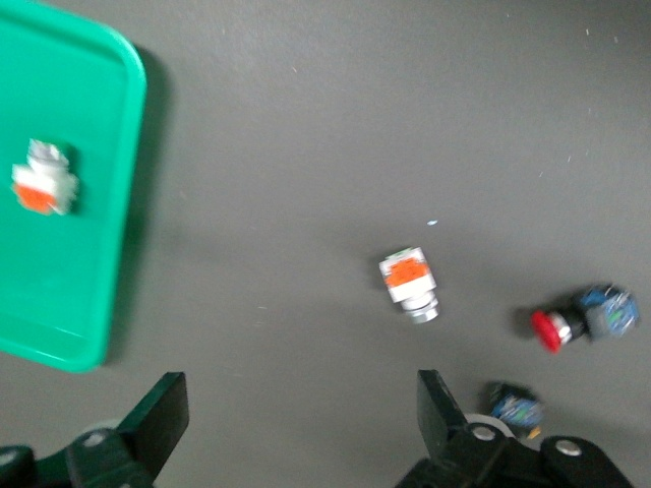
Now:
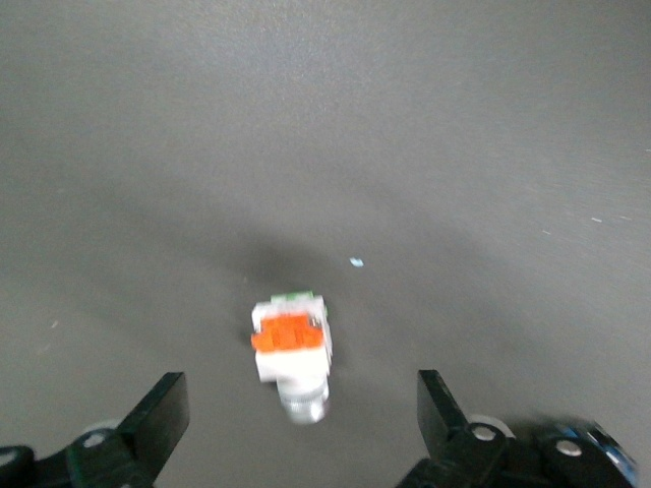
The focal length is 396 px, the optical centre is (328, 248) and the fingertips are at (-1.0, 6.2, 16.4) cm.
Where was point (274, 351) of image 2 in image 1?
[399, 283]
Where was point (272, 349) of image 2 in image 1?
[398, 282]
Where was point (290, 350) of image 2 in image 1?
[408, 280]
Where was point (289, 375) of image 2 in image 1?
[411, 295]
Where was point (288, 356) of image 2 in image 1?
[408, 284]
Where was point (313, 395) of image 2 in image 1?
[427, 303]
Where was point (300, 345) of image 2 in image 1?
[413, 276]
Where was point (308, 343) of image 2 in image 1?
[418, 274]
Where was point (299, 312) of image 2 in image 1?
[409, 257]
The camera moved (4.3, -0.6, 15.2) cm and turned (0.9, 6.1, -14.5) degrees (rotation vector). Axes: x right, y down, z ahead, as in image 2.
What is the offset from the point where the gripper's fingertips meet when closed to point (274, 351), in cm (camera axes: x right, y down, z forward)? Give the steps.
In image 1: (399, 283)
Lens distortion: small
Corrected for the turn = (399, 283) rotated by (-0.9, -6.1, 14.5) degrees = (345, 300)
Shift in x = 345 − 274 = 71 px
Pixels from centre = 345 − 328 = 17 px
Depth = (focal length × move right − pixels from centre × move ahead) ÷ shift = (396 × 4.3 − 17 × 15.2) ÷ 71 = (1702.8 − 258.4) ÷ 71 = 1444.4 ÷ 71 = 20.3 cm
Right of the camera = (x − centre x) × depth ÷ focal length = (274 − 328) × 20.3 ÷ 396 = -2.8 cm
Down from the camera = (y − centre y) × depth ÷ focal length = (351 − 248) × 20.3 ÷ 396 = 5.3 cm
Offset = (right, down, depth) − fingertips = (-2.8, 5.3, 20.3) − (-1.0, 6.2, 16.4) = (-1.8, -0.9, 3.9) cm
Would the fingertips close on that exact spot? no
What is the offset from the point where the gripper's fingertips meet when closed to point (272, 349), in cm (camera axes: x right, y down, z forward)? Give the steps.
In image 1: (398, 282)
Lens distortion: small
Corrected for the turn = (398, 282) rotated by (-0.9, -6.1, 14.5) degrees = (344, 299)
Shift in x = 344 − 272 = 72 px
Pixels from centre = 344 − 328 = 16 px
Depth = (focal length × move right − pixels from centre × move ahead) ÷ shift = (396 × 4.3 − 16 × 15.2) ÷ 72 = (1702.8 − 243.2) ÷ 72 = 1459.6 ÷ 72 = 20.3 cm
Right of the camera = (x − centre x) × depth ÷ focal length = (272 − 328) × 20.3 ÷ 396 = -2.9 cm
Down from the camera = (y − centre y) × depth ÷ focal length = (349 − 248) × 20.3 ÷ 396 = 5.2 cm
Offset = (right, down, depth) − fingertips = (-2.9, 5.2, 20.3) − (-1.0, 6.2, 16.4) = (-1.9, -1.0, 3.9) cm
Would the fingertips close on that exact spot? no
